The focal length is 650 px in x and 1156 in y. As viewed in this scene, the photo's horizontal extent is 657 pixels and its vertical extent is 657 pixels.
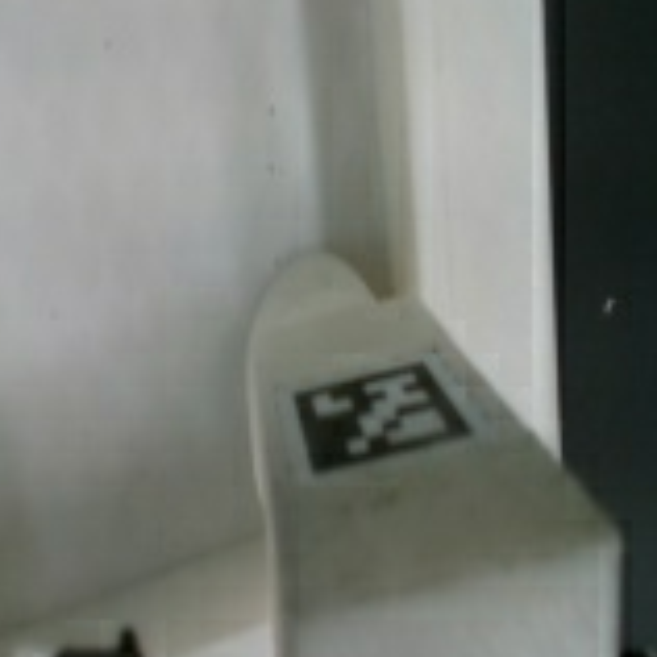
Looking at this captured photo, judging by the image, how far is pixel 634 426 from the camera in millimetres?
175

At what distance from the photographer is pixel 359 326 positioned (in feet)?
0.391

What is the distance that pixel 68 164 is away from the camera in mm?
141

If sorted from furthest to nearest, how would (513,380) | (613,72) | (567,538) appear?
(613,72), (513,380), (567,538)

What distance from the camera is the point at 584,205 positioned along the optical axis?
0.541 ft

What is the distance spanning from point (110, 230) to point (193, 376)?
0.085ft

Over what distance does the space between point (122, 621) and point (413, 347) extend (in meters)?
0.078

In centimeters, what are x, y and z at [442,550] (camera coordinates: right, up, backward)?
(1.1, -1.2, -6.3)

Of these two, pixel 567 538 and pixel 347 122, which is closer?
pixel 567 538

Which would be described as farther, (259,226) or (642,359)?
(642,359)

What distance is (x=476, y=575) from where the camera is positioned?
0.200ft

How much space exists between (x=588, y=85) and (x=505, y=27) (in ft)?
0.144

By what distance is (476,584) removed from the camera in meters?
0.061

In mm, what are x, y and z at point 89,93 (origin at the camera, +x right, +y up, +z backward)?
(-51, 28, -140)

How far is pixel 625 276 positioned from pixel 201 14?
0.110 m

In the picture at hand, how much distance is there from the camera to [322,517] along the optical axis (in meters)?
0.071

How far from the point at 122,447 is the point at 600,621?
0.375 feet

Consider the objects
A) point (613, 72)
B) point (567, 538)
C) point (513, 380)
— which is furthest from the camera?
point (613, 72)

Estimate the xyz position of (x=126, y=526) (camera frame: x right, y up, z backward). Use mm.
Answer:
(-47, -26, -153)

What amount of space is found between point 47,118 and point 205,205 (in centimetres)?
3.5

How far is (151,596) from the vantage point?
149 mm

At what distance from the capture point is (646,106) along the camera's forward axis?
6.47 inches
